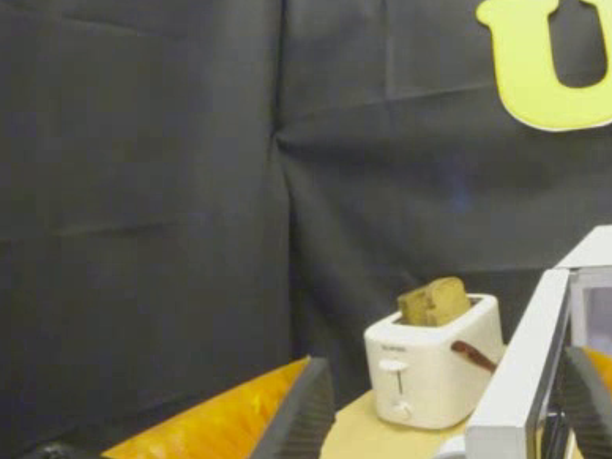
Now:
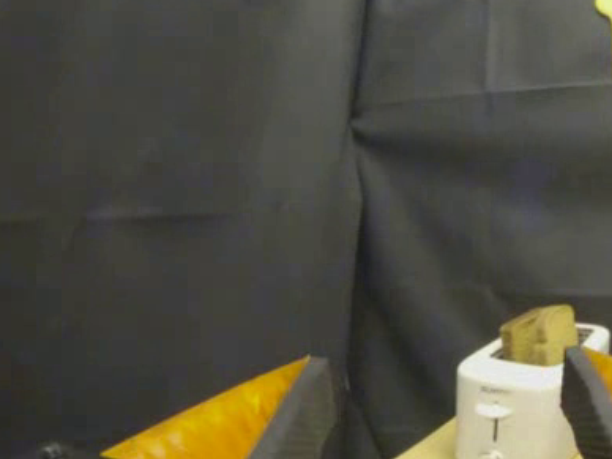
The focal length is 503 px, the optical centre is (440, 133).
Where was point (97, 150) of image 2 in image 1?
[63, 177]
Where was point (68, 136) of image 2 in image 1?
[39, 168]
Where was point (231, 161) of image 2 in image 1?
[173, 177]
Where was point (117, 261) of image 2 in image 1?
[89, 268]
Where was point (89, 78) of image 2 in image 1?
[50, 117]
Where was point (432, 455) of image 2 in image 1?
[359, 412]
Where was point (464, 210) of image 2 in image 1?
[376, 204]
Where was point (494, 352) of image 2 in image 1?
[396, 319]
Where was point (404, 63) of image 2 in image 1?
[315, 80]
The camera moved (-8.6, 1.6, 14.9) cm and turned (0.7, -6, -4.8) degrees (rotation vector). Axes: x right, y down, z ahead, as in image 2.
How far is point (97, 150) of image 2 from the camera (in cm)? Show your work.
Match in image 1: (63, 177)
Lens distortion: too large to triangulate
Estimated depth: about 59.8 cm
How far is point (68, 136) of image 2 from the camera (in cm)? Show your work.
Match in image 1: (39, 168)
Lens distortion: too large to triangulate
Estimated depth: about 56.5 cm
